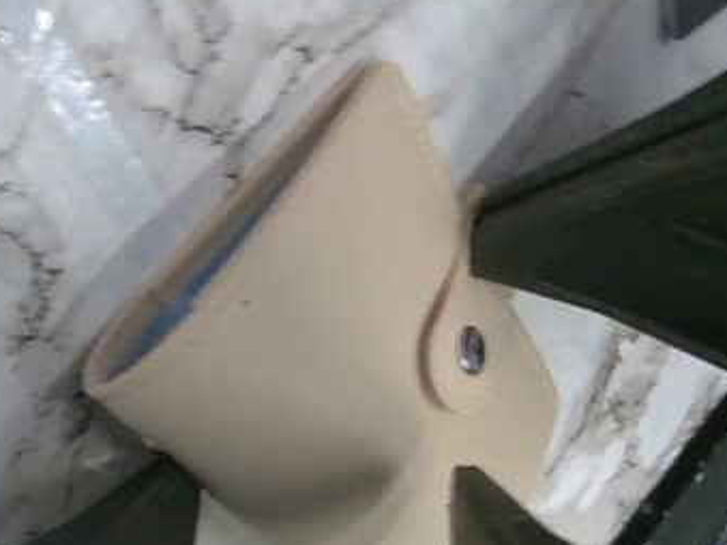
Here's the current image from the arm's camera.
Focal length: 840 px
Looking through the camera, the surface at [271, 470] is about 14 cm away.
From where the picture was taken, the surface at [290, 331] is about 13 cm away.
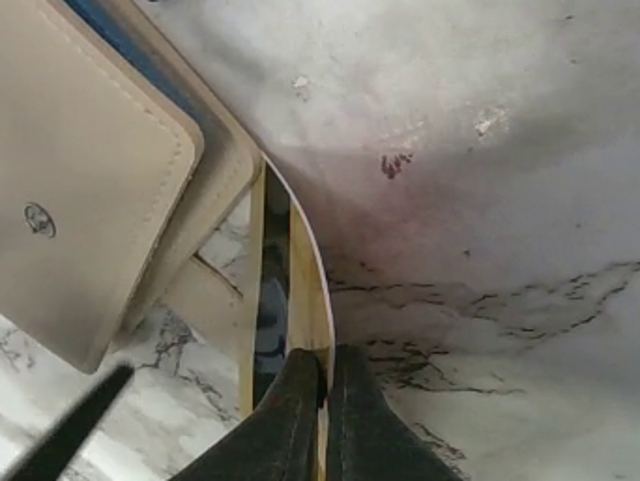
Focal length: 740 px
Looking through the camera, the surface at [423, 397] is about 16 cm away.
From where the picture was taken, the surface at [627, 397] is about 13 cm away.
